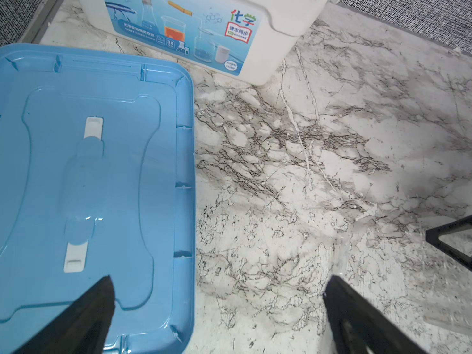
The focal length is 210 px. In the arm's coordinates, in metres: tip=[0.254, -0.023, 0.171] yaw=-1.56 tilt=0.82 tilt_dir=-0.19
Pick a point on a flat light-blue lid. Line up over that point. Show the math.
Flat light-blue lid: at (1, 169)
Spot straight below the gripper: (187, 263)
Offset right in the picture ≈ -0.203 m
Offset up in the picture ≈ 0.093 m
Picture right, in the arm's axes = (cos(yaw), sin(yaw)) = (cos(-1.56), sin(-1.56)) = (0.011, -1.000)
Picture up, in the arm's axes = (-sin(yaw), cos(yaw)) = (1.000, 0.011)
Move = offset right × picture right + offset up × picture up = -0.203 × (0.011, -1.000) + 0.093 × (1.000, 0.011) = (0.091, 0.204) m
Goal = tip + move = (0.254, -0.023) + (0.091, 0.204) = (0.345, 0.181) m
Length of the move = √(0.091² + 0.204²) = 0.223 m
Lined up already (within 0.02 m)? 0.223 ≥ 0.02, so no
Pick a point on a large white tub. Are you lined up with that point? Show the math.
Large white tub: at (285, 2)
Spot straight below the gripper: (187, 263)
Offset right in the picture ≈ 0.074 m
Offset up in the picture ≈ 0.225 m
Picture right, in the arm's axes = (cos(yaw), sin(yaw)) = (cos(-1.56), sin(-1.56)) = (0.011, -1.000)
Picture up, in the arm's axes = (-sin(yaw), cos(yaw)) = (1.000, 0.011)
Move = offset right × picture right + offset up × picture up = 0.074 × (0.011, -1.000) + 0.225 × (1.000, 0.011) = (0.226, -0.072) m
Goal = tip + move = (0.254, -0.023) + (0.226, -0.072) = (0.480, -0.095) m
Length of the move = √(0.226² + (-0.072)²) = 0.237 m
Lined up (within 0.02 m)? 0.237 ≥ 0.02, so no
